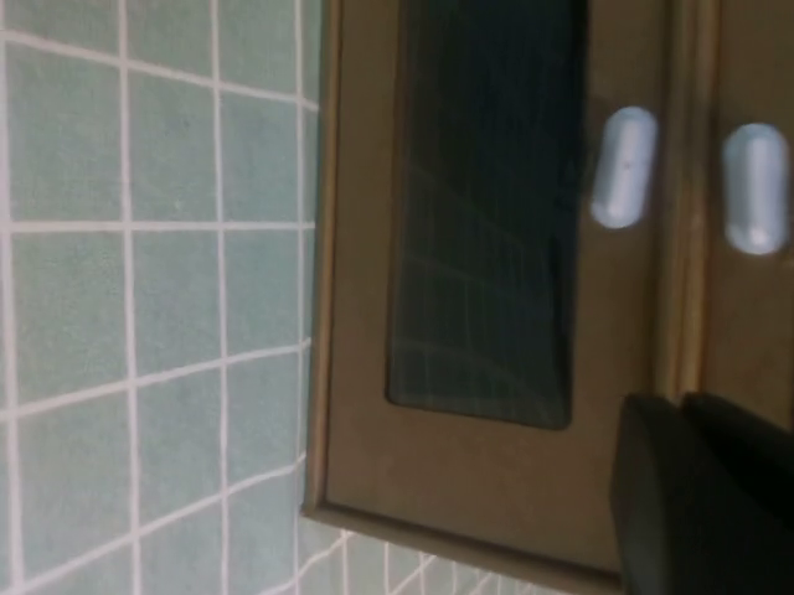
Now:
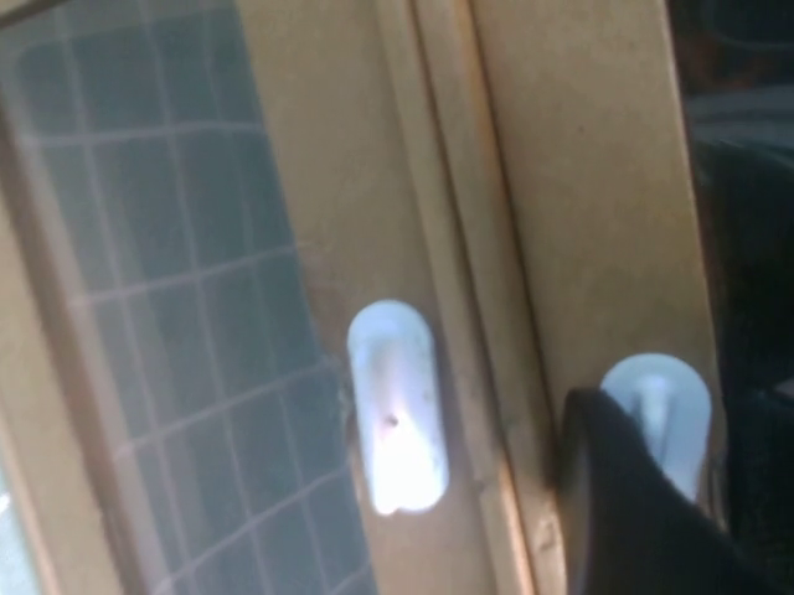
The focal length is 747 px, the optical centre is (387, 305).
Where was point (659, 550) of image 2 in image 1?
on the gripper
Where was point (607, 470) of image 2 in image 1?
on the gripper
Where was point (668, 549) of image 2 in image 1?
on the gripper
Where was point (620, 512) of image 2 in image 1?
on the gripper
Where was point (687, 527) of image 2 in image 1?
on the gripper
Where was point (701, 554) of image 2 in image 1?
on the gripper
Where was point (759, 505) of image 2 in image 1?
on the gripper
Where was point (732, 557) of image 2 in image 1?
on the gripper
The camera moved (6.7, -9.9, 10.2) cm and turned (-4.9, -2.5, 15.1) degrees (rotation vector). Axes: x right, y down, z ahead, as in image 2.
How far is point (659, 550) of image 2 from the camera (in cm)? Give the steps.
In image 1: it moves with the camera, so can't triangulate
Estimated depth ≈ 6.5 cm
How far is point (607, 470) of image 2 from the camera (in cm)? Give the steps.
In image 1: it moves with the camera, so can't triangulate
Estimated depth ≈ 8.5 cm
